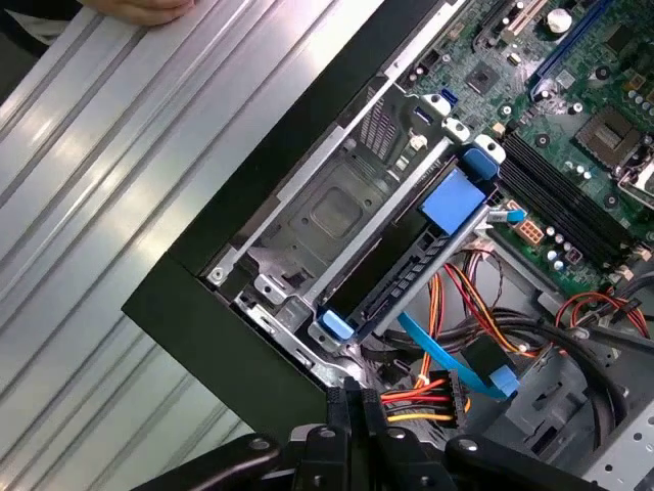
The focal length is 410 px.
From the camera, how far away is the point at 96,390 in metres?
0.370

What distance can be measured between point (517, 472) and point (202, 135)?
1.153ft

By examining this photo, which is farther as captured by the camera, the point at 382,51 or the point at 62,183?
the point at 62,183

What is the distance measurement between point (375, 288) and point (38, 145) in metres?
0.355

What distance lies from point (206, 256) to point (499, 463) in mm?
141

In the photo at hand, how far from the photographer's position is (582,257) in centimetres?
33.4

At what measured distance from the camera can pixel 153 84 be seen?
0.366 metres

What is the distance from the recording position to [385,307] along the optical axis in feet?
0.680

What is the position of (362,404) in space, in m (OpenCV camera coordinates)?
(0.012, 0.052, 0.136)

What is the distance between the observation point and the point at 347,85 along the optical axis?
185 millimetres

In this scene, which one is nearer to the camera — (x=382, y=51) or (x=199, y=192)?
(x=382, y=51)

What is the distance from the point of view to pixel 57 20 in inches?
14.92

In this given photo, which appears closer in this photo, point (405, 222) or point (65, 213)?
point (405, 222)

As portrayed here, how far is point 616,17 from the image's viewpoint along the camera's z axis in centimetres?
33.4

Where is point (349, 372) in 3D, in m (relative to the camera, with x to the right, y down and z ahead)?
(0.011, 0.058, 0.192)

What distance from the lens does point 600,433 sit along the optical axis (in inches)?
8.81

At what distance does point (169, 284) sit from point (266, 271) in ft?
0.161
